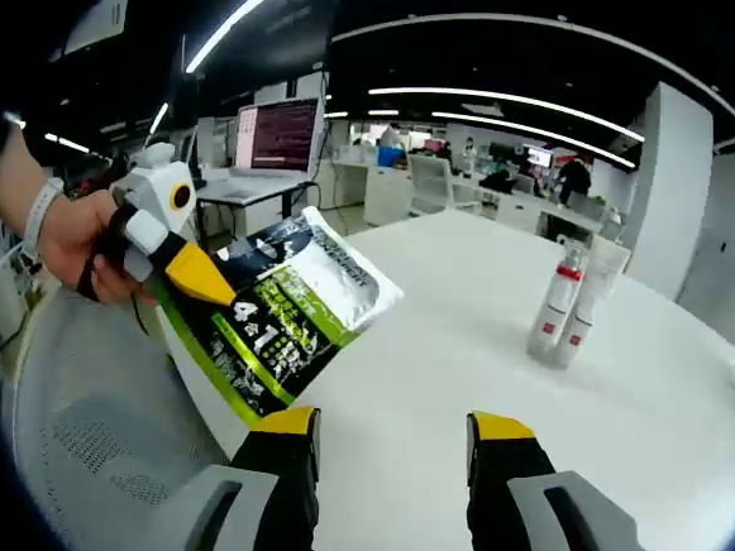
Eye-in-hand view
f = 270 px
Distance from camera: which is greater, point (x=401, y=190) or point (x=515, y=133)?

Point (x=515, y=133)

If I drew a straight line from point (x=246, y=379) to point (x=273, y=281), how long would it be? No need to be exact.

Approximately 67 mm

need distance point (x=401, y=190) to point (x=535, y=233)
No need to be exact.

Approximately 1388 mm

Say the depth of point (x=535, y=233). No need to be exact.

Approximately 1981 mm

